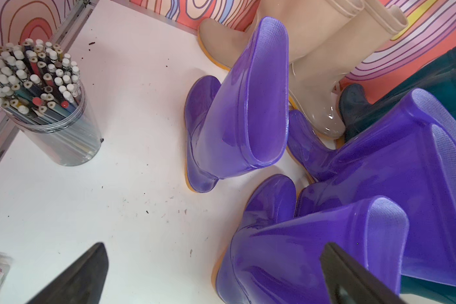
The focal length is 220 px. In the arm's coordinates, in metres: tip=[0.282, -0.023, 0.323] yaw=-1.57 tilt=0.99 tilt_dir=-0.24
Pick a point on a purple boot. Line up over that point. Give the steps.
Purple boot: pixel (418, 109)
Spot straight below the gripper: (148, 254)
Offset right in the image ~ 0.303 m
Offset up in the image ~ 0.158 m
Image right, in the arm's axes = (cos(yaw), sin(yaw)) = (cos(-1.57), sin(-1.57)) = (0.001, -1.000)
Image up, in the arm's axes = (-sin(yaw), cos(yaw)) = (1.000, 0.001)
Move = offset right * image right + offset up * image up = 0.303 * (0.001, -1.000) + 0.158 * (1.000, 0.001) = (0.158, -0.303) m
Target = tip + move = (0.282, -0.023) + (0.158, -0.303) = (0.440, -0.326) m
Length of the move = sqrt(0.158**2 + (-0.303)**2) = 0.342 m
Lined up to begin with (within 0.02 m)? 0.342 >= 0.02, so no
